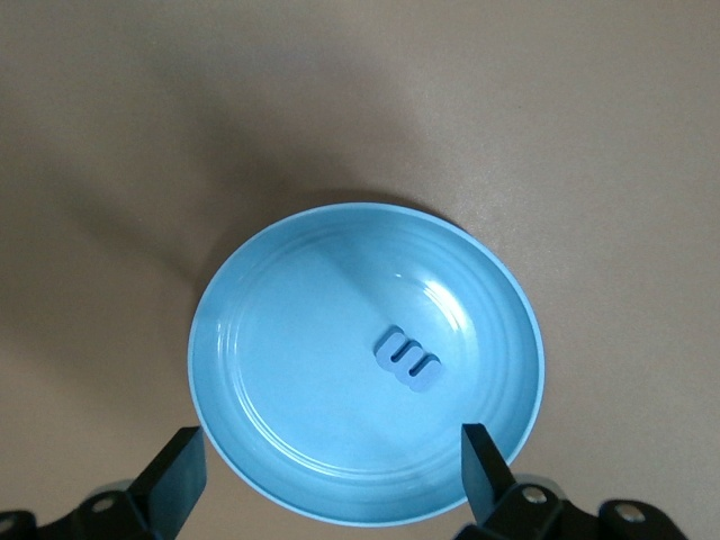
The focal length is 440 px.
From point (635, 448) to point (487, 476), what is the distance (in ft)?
0.71

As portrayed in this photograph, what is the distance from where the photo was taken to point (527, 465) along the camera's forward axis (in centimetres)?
27.8

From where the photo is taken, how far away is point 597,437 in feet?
0.89

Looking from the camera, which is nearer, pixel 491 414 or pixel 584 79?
pixel 584 79

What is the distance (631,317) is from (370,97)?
0.633 ft

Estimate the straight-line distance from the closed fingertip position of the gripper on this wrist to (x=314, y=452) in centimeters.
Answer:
12.3

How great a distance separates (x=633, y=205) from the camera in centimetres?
23.4

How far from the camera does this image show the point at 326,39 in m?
0.22

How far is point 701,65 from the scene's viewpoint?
21.5 centimetres

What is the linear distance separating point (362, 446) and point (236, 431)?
0.08 m

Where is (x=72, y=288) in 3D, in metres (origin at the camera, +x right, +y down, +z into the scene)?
(-0.176, 0.010, 0.261)

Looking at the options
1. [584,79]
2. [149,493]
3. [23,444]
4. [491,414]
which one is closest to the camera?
[149,493]

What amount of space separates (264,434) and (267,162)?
0.538 feet

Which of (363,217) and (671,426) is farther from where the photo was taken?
(671,426)

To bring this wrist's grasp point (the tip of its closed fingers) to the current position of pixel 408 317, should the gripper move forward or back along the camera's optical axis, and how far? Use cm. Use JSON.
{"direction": "forward", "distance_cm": 8.5}

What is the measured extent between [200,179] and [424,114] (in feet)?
0.42

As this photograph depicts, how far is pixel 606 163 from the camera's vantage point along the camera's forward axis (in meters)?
0.23

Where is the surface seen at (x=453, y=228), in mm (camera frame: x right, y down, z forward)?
(45, -21, 214)

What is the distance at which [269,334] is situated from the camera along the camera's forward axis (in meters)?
0.25

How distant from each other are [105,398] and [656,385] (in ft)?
1.13

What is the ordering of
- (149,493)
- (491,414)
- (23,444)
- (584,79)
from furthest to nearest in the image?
(23,444) → (491,414) → (584,79) → (149,493)

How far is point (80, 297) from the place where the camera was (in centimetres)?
26.3

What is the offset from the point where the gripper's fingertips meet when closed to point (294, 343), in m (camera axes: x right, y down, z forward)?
(-0.029, -0.018, 0.092)

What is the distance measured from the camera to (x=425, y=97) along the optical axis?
225 millimetres

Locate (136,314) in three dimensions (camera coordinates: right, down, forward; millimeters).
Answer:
(-138, 26, 264)

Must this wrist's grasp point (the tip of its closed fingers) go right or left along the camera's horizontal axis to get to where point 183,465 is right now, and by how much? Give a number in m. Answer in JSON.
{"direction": "left", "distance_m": 0.043}
